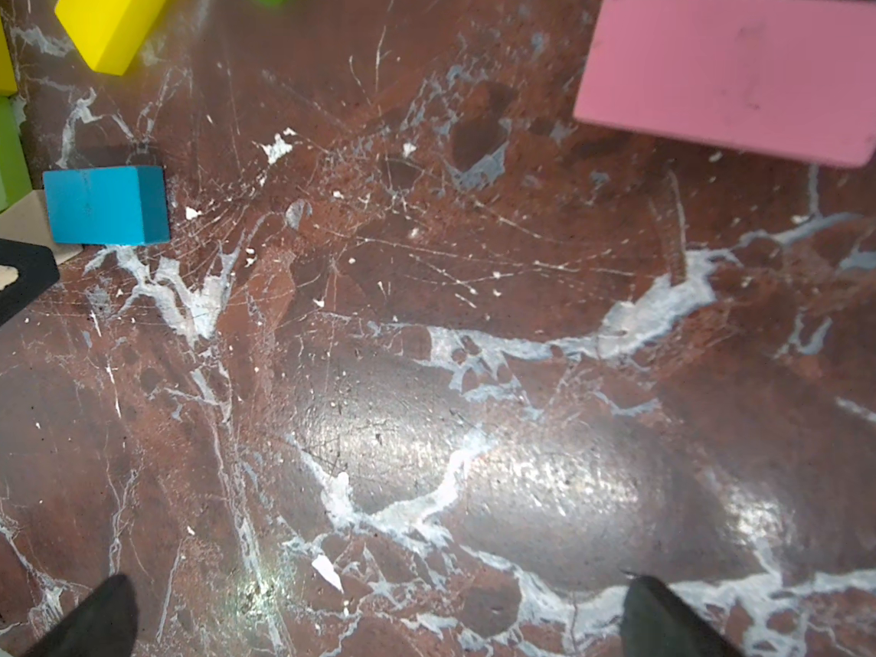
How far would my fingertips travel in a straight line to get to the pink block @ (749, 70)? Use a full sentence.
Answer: The distance separating the pink block @ (749, 70) from the fingertips is 12.8 centimeters.
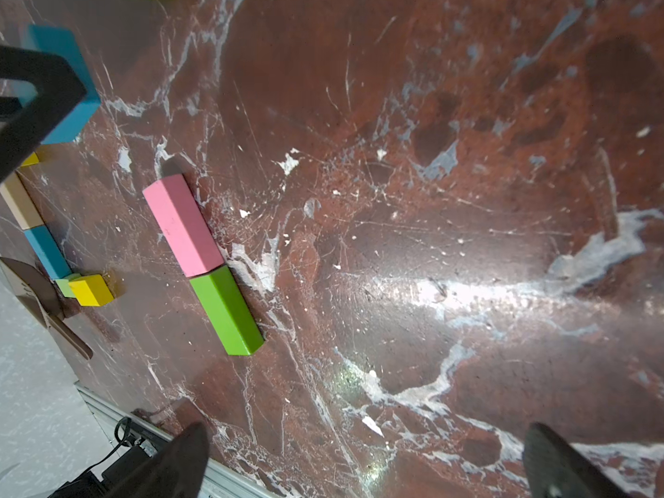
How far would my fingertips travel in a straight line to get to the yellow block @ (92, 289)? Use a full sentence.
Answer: The distance separating the yellow block @ (92, 289) from the fingertips is 38.0 centimeters.
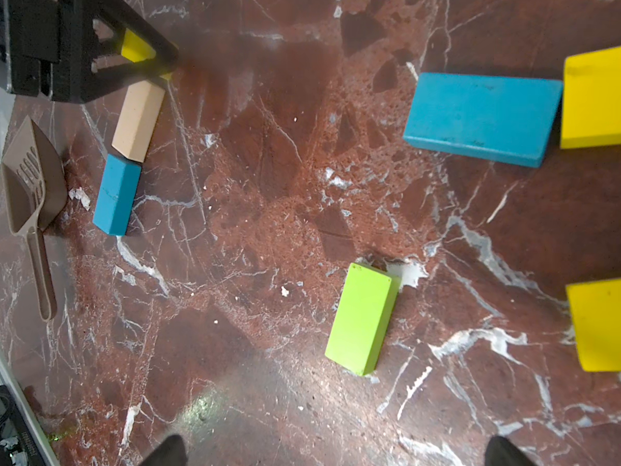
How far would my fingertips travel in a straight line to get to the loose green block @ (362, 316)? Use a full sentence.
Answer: The distance separating the loose green block @ (362, 316) from the fingertips is 8.6 centimeters.
